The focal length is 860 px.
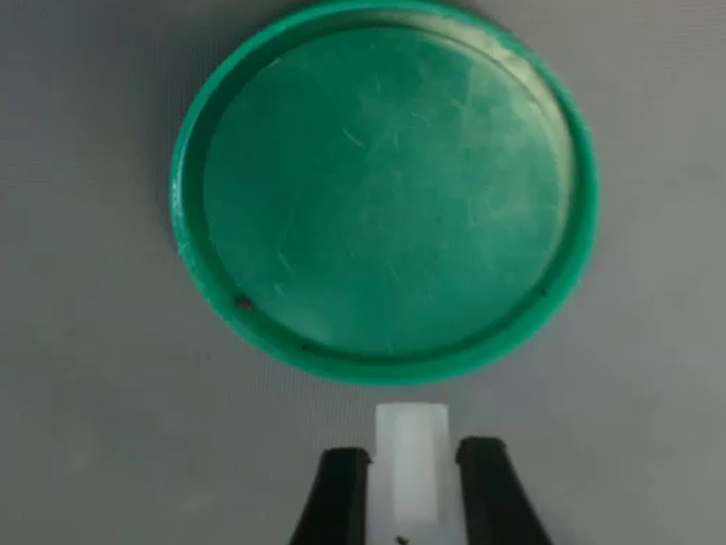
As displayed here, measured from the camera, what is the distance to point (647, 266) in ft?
0.62

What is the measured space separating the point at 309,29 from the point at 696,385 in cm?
12.3

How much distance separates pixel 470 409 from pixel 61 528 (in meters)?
0.11

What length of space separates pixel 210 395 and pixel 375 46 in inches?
3.70

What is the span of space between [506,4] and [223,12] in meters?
0.05

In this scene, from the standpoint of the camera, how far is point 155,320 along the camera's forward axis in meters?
0.20

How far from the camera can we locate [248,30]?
0.539 ft

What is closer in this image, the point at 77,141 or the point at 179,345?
the point at 77,141

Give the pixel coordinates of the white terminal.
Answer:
(411, 488)

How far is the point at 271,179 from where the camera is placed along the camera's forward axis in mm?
177

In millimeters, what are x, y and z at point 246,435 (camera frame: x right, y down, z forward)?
(-29, 40, 215)

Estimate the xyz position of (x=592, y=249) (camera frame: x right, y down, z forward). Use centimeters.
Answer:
(5.0, -0.5, 18.7)

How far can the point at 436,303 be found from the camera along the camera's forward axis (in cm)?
19.1

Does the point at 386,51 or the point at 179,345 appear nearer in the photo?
the point at 386,51

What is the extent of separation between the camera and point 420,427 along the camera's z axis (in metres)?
0.11

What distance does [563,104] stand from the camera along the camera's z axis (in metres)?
0.17

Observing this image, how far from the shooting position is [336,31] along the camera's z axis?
0.530 ft

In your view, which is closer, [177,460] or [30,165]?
[30,165]
